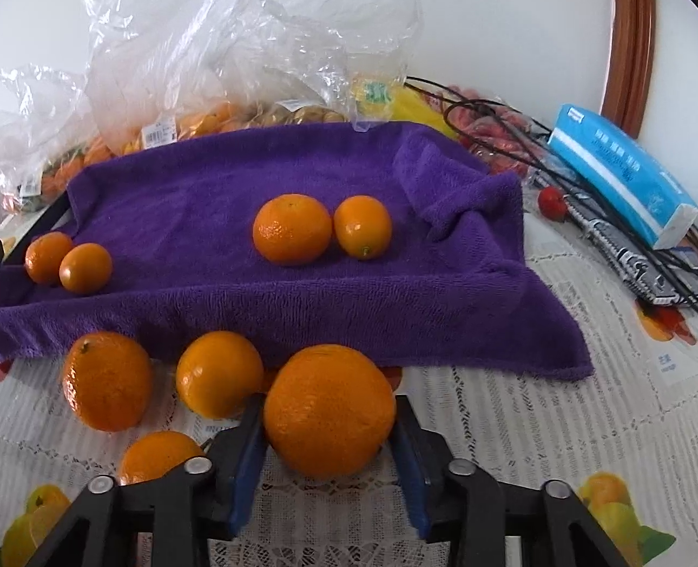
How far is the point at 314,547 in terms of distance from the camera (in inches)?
3.36

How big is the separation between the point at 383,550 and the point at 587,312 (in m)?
0.167

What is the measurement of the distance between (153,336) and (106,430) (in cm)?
4.6

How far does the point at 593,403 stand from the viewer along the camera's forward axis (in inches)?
4.74

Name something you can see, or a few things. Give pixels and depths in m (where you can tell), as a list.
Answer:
- blue tissue pack (621, 175)
- purple towel (226, 210): 0.222 m
- low orange (159, 456): 0.082 m
- fruit-print tablecloth (567, 437): 0.111 m
- oval kumquat (85, 268): 0.148 m

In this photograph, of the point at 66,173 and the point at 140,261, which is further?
the point at 66,173

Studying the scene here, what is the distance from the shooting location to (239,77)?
0.283 metres

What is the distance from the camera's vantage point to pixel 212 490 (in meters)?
0.062

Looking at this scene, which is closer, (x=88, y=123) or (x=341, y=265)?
(x=341, y=265)

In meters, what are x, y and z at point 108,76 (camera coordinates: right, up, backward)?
(-0.211, 0.198, -0.200)

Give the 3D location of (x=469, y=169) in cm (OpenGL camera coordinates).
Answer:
(7.4, 7.1, -18.8)

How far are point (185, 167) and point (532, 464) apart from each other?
32.9 centimetres

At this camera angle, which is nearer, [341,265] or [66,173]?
[341,265]

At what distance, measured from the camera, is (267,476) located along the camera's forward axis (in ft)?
0.340

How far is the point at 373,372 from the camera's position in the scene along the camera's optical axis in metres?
0.099

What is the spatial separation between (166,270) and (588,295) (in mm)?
258

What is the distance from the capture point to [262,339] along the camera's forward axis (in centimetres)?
12.6

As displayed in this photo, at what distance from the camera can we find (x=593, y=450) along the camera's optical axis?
0.104 metres
